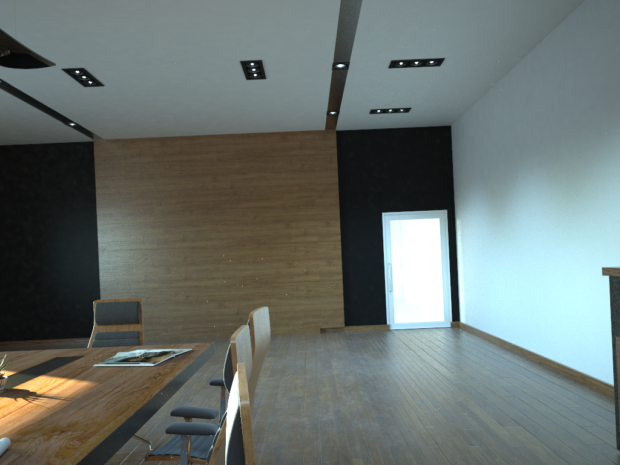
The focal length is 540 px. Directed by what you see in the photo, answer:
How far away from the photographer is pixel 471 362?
6629 millimetres

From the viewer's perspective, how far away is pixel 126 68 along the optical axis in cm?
633

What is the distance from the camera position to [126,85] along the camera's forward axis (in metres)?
6.93

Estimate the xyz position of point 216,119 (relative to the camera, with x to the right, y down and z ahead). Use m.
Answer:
(-1.53, -2.25, 8.76)

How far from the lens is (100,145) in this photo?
979 cm

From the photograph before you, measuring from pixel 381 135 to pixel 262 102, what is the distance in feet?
9.22

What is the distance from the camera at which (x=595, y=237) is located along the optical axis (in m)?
5.09

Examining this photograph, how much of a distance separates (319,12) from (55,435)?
4.47 meters

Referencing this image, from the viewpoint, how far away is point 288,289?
9.79 meters

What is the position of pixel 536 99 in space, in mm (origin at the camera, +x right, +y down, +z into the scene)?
(2637, -1838, 6253)

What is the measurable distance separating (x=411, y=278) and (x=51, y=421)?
27.4 ft

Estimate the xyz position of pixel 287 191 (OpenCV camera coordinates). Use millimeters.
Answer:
(-403, -1210, 9792)

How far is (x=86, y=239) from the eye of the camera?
988 cm

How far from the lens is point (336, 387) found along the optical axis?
5672mm

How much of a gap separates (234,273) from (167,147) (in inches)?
103

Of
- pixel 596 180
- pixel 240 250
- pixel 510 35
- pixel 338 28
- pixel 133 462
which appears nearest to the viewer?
pixel 133 462

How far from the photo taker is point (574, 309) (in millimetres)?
5567

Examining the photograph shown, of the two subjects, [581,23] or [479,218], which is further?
[479,218]

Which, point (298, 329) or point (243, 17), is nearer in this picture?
point (243, 17)

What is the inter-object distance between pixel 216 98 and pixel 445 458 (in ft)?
19.3

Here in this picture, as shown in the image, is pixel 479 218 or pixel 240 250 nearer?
pixel 479 218

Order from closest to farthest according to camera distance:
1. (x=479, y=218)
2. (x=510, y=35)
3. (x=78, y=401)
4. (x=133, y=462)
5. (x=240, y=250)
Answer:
(x=78, y=401)
(x=133, y=462)
(x=510, y=35)
(x=479, y=218)
(x=240, y=250)

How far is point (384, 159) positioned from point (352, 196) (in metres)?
0.90
